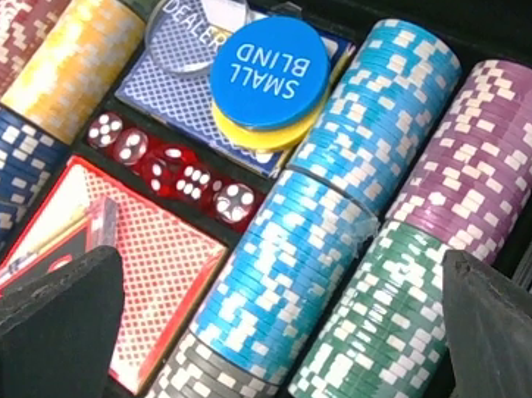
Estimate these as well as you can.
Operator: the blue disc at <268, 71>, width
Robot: 50 mm
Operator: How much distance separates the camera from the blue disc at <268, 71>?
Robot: 256 mm
